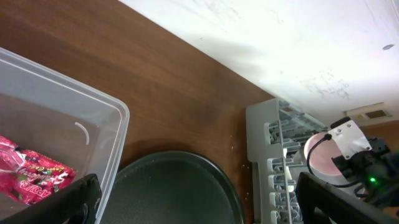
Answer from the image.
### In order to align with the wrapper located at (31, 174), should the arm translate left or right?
Looks like left.

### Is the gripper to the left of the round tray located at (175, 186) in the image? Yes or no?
No.

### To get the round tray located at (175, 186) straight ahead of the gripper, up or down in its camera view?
In the picture, down.

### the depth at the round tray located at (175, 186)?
Roughly 388mm from the viewpoint.

